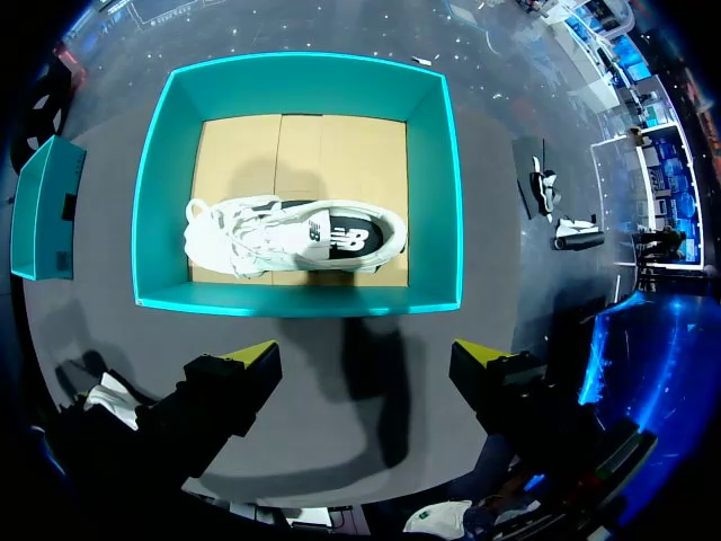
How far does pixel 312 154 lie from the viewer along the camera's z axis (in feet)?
1.108

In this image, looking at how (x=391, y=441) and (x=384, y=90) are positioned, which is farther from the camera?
(x=391, y=441)

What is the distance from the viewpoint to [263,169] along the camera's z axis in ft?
1.055

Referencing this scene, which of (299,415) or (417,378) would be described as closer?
(299,415)

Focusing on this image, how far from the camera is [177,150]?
23.3 cm

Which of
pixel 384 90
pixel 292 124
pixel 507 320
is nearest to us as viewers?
pixel 384 90

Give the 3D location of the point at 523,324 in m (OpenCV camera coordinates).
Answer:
(1.172, 0.460, 1.416)

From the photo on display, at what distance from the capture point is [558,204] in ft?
4.895

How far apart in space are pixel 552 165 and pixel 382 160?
6.909ft

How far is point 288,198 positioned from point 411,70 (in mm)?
252

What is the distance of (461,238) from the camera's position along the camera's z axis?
24.4 cm

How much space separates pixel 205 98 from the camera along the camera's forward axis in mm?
234

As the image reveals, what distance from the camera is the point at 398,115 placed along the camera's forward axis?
13.52 inches

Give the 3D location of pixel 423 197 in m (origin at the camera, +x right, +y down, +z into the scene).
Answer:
(0.085, -0.089, 0.320)

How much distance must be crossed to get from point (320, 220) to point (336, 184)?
12.3 cm

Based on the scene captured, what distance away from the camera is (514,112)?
140.1cm

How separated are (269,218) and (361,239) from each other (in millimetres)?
120

